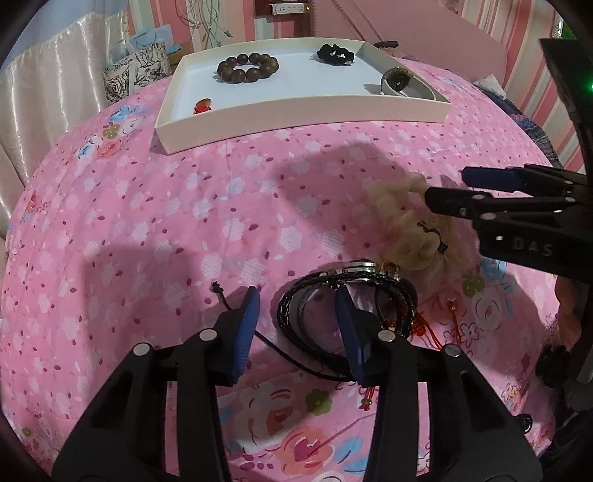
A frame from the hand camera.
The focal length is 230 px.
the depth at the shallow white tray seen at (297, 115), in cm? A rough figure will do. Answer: Approx. 19 cm.
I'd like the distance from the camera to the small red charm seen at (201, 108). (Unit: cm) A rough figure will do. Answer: Approx. 21 cm.
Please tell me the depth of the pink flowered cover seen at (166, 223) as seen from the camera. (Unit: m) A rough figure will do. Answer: Approx. 0.15 m.
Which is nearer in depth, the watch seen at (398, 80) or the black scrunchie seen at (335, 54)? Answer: The watch.
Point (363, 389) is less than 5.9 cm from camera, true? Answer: Nope.
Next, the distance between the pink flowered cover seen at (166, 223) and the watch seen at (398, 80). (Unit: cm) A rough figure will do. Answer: Approx. 31 cm.
